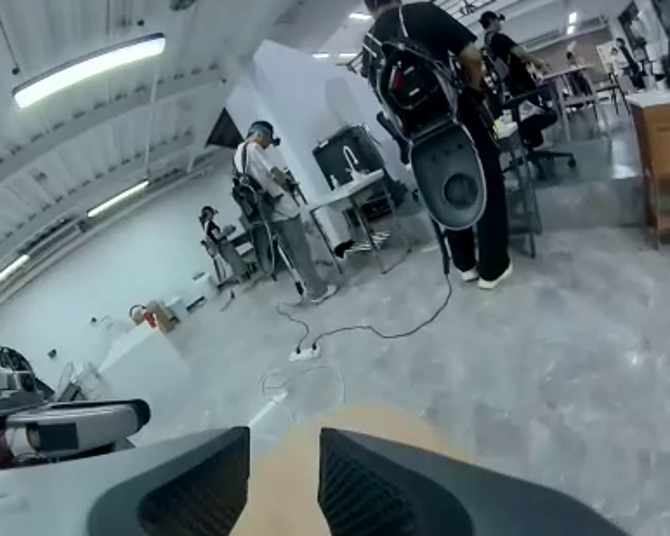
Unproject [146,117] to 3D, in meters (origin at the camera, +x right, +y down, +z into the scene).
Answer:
(-2.348, -2.116, 2.741)

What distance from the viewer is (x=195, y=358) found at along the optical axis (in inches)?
101.94

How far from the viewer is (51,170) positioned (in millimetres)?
2072

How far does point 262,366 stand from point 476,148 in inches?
74.20

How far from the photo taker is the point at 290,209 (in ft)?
7.089

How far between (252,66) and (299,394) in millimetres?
3408

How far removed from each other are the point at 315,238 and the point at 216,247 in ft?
6.351

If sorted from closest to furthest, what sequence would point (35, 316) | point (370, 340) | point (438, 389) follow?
1. point (438, 389)
2. point (370, 340)
3. point (35, 316)

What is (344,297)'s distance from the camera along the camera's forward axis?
230.8 cm

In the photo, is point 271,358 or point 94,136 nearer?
point 271,358

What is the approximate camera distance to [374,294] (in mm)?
2110

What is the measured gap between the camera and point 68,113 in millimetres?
1641

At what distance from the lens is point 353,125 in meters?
2.849

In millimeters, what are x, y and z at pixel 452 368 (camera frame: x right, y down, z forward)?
(550, 440, 1131)

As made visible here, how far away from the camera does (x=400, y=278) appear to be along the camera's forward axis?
2.154 m

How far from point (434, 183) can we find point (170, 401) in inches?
103.33

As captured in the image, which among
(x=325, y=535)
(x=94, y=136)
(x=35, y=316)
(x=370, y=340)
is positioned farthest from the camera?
(x=35, y=316)

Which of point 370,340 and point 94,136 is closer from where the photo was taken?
point 370,340

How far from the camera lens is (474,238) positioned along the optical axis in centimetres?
166.9

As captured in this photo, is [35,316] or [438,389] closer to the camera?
[438,389]

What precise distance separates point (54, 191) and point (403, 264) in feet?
15.221

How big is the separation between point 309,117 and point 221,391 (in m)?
3.684

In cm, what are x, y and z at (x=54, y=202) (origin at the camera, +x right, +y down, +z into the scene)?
(-415.5, -122.8, 263.7)
